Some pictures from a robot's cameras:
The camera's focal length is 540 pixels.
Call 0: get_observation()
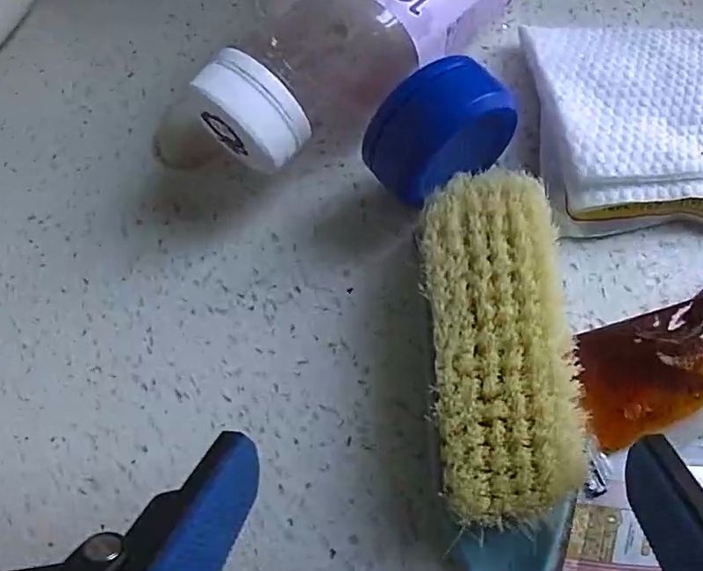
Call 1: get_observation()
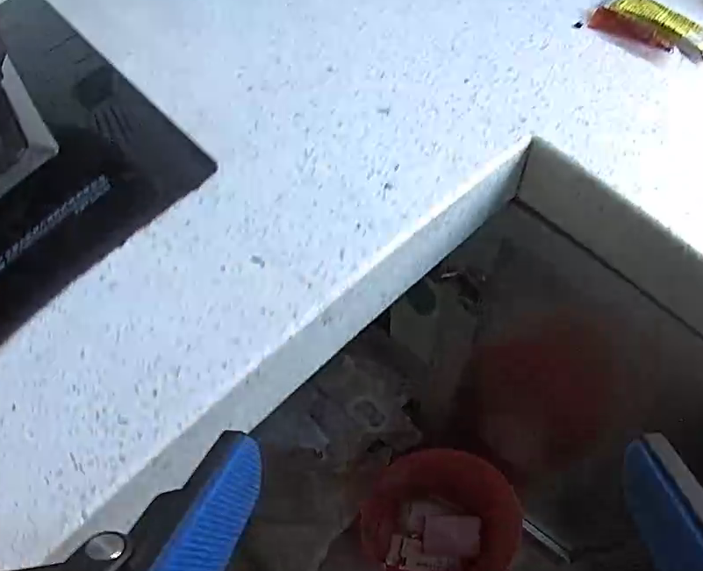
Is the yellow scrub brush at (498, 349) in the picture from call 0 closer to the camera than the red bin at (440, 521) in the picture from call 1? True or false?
True
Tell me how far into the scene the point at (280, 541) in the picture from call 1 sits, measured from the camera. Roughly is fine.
0.73 metres
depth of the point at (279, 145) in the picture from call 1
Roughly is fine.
0.27 metres
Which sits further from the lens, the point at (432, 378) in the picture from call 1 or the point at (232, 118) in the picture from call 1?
The point at (432, 378) in the picture from call 1
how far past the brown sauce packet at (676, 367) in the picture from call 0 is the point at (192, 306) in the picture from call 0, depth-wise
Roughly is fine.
0.04 metres
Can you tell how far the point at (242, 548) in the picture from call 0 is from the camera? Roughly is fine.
0.14 metres
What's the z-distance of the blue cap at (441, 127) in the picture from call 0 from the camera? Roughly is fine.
0.13 metres
